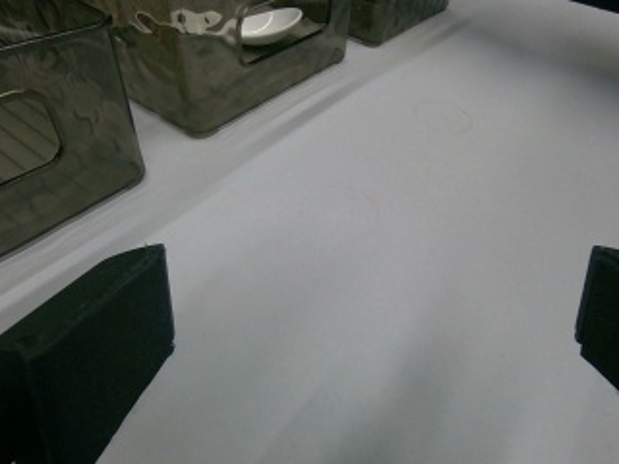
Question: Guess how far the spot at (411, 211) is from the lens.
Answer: About 21.4 cm

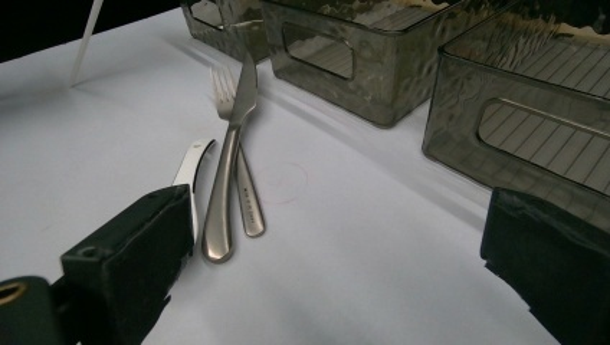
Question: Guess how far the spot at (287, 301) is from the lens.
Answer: About 15.9 cm

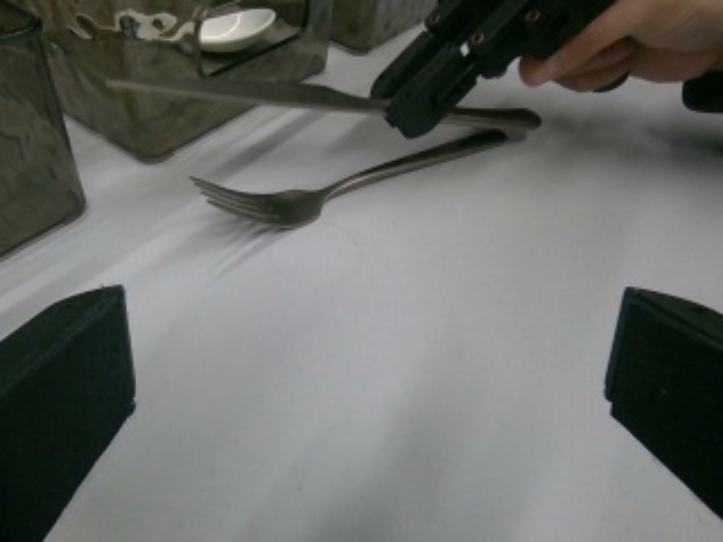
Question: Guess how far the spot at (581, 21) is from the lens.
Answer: About 20.7 cm

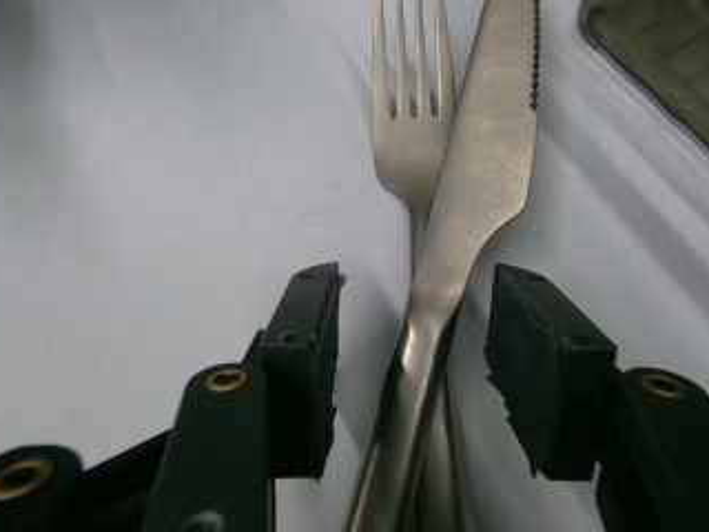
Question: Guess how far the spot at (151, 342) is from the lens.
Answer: About 12.0 cm

